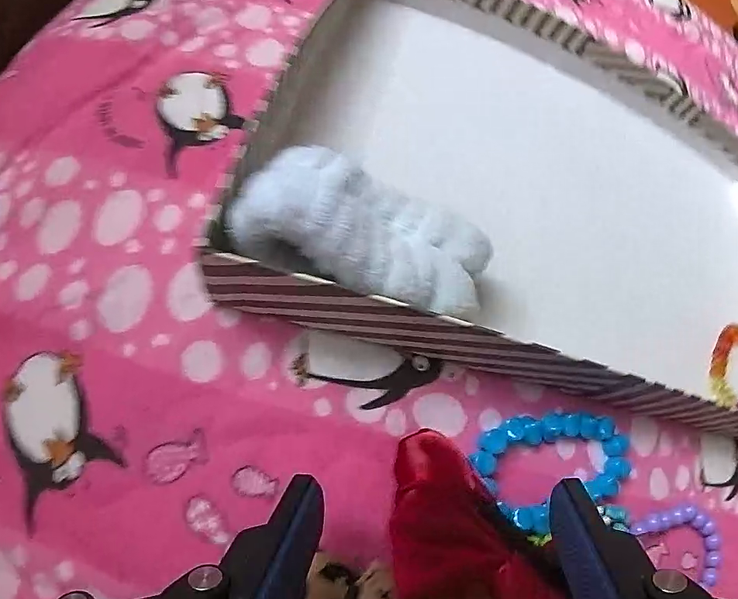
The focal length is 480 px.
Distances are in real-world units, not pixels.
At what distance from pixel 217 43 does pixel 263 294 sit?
0.503 feet

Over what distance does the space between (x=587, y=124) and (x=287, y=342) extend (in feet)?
0.725

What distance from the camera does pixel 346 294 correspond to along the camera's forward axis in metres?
0.134

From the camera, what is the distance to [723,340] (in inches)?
8.35

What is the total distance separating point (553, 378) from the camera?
0.534ft

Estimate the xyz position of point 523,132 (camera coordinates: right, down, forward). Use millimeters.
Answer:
(78, -91, 234)

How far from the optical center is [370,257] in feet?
0.451

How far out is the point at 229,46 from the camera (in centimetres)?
21.1

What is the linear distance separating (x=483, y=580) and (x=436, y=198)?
0.149 metres

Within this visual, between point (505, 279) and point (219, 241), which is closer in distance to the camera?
point (219, 241)

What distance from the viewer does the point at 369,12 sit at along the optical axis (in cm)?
24.6

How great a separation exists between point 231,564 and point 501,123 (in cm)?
23.1

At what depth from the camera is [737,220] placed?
0.277 metres

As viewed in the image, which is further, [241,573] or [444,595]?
[444,595]

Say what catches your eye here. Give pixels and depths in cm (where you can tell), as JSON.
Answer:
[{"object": "bright blue bead bracelet", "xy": [554, 461]}, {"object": "red bow", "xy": [478, 549], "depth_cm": 10.8}]

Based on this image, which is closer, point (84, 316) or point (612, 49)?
point (84, 316)

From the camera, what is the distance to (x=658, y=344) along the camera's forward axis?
0.201 metres

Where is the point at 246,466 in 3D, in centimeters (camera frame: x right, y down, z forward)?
(-4.0, 5.1, 14.1)
